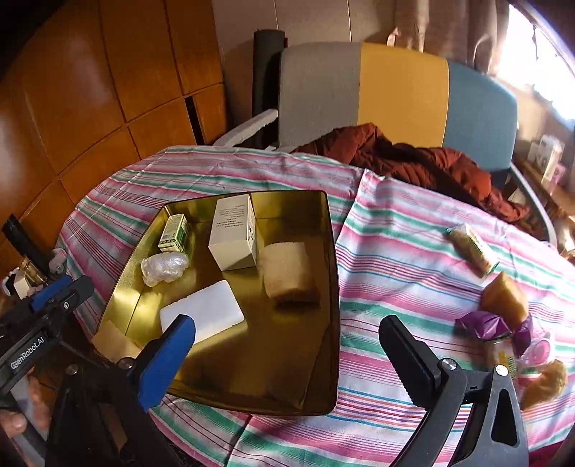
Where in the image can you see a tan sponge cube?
(504, 299)

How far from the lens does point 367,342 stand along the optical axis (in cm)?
21.1

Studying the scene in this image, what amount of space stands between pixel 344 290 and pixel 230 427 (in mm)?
208

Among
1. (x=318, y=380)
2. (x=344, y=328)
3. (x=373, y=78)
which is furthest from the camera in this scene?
(x=373, y=78)

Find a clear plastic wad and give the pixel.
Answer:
(163, 266)

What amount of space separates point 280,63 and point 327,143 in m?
0.63

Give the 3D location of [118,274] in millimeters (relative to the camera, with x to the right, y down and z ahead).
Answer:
(-298, 41, 308)

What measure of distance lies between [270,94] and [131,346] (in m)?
1.17

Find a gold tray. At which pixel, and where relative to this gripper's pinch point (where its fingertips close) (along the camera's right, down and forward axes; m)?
[330,253], offset (0.047, -0.035, 0.112)

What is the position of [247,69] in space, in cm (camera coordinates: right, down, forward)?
(-24.1, -111.3, 99.3)

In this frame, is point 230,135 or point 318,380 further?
point 230,135

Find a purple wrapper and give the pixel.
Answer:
(484, 323)

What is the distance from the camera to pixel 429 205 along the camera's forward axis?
0.35 meters

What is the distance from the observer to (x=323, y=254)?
295 millimetres

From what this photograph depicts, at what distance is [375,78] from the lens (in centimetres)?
63.4

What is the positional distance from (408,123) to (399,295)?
2.663 feet

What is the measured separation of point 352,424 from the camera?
15.5 cm

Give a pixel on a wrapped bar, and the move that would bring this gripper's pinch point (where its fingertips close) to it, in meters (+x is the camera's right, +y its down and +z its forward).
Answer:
(470, 247), offset (0.297, -0.043, 0.136)

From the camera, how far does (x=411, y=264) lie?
0.27m

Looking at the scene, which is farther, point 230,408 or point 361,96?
point 361,96

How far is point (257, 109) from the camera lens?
100.0cm

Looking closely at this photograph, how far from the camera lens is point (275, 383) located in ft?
0.65

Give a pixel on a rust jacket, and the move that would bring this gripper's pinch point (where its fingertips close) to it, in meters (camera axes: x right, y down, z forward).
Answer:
(413, 162), offset (0.325, -0.266, 0.337)
